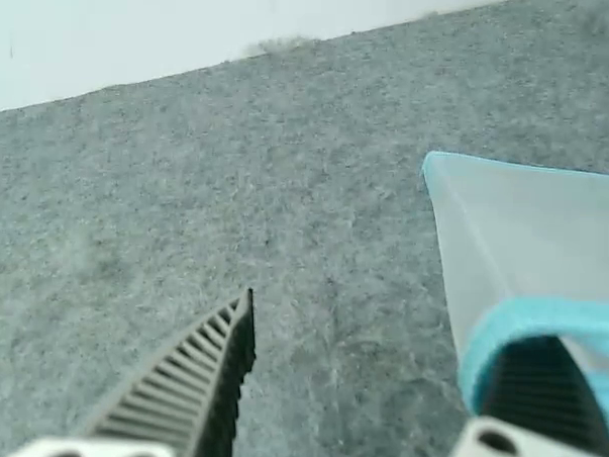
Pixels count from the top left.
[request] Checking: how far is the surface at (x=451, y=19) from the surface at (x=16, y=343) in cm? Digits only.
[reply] 40.3
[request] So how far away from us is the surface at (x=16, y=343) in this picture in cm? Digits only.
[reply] 25.4
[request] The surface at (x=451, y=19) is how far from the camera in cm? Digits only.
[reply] 39.6
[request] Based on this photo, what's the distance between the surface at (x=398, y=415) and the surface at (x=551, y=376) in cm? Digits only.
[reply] 13.2
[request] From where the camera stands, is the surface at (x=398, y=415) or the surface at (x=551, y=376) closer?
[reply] surface at (x=551, y=376)
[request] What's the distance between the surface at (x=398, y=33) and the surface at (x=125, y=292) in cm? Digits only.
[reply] 30.6
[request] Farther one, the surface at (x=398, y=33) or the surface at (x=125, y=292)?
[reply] surface at (x=398, y=33)
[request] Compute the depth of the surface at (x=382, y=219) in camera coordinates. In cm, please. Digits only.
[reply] 27.3
